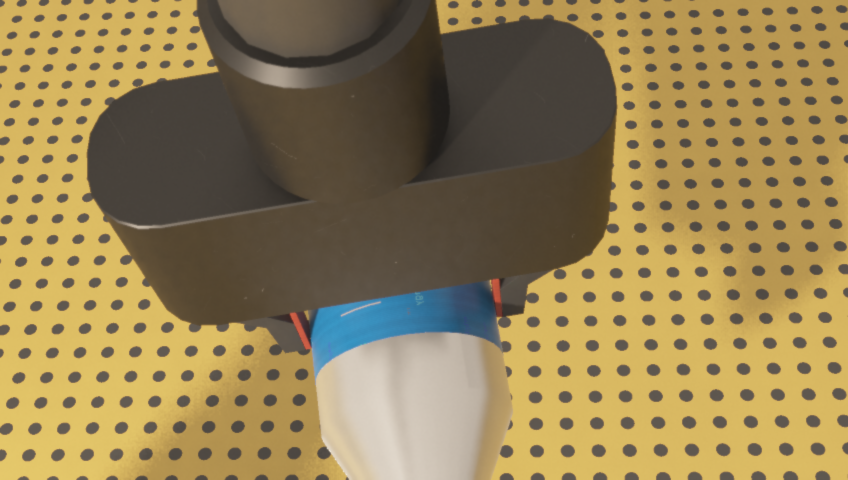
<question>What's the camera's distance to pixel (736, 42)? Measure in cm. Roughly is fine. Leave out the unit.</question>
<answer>69</answer>
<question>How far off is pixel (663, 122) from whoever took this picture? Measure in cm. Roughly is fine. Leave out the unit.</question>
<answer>66</answer>
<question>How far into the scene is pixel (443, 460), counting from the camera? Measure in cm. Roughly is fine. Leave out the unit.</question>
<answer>40</answer>
